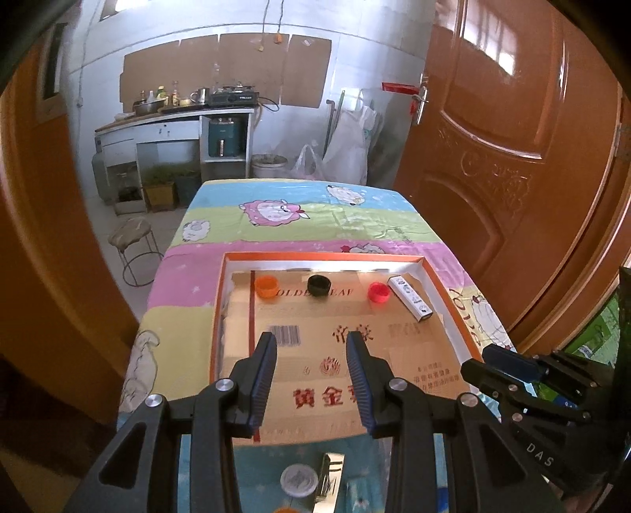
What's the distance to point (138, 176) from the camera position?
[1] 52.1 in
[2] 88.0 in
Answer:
[1]
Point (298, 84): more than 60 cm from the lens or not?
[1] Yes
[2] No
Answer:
[1]
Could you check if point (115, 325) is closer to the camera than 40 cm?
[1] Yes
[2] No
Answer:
[1]
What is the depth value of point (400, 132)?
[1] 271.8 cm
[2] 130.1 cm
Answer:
[2]
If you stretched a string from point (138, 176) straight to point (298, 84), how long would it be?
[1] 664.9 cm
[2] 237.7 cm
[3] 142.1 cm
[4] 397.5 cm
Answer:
[3]
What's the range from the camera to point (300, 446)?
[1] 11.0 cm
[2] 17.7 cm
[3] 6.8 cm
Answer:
[2]
